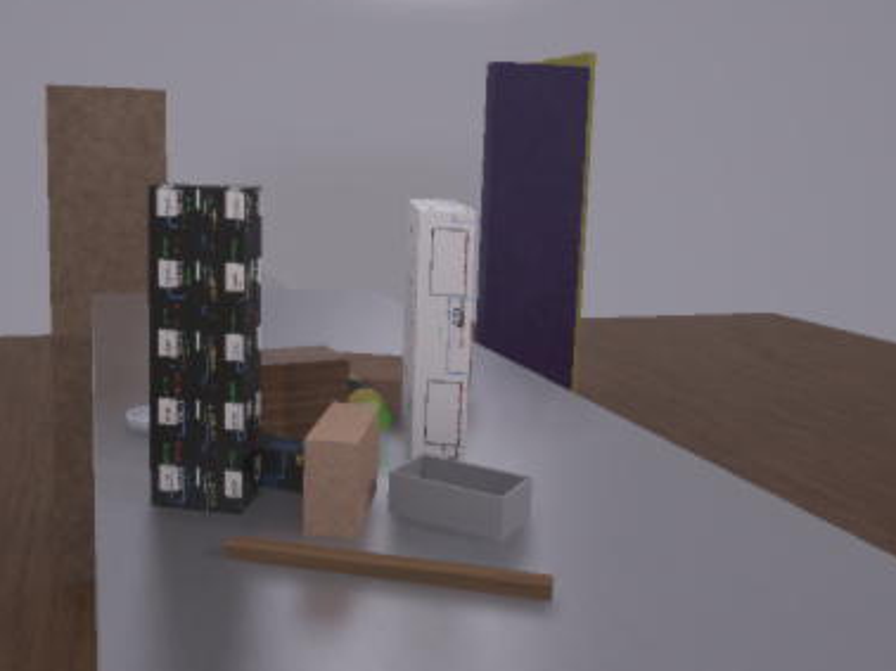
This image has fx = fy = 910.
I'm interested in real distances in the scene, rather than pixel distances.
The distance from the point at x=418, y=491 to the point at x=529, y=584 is 141 mm.
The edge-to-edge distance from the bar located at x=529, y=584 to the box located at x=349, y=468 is 36 mm.
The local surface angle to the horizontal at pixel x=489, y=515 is 89 degrees.
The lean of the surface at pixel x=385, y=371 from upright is 88 degrees.
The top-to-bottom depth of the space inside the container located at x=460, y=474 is 31 mm.
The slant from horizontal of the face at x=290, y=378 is 90 degrees.
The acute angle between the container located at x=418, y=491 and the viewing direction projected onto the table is 63 degrees.
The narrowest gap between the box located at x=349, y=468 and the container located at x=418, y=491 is 15 mm.
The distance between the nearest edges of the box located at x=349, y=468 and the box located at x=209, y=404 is 54 mm.
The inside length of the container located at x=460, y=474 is 93 mm.
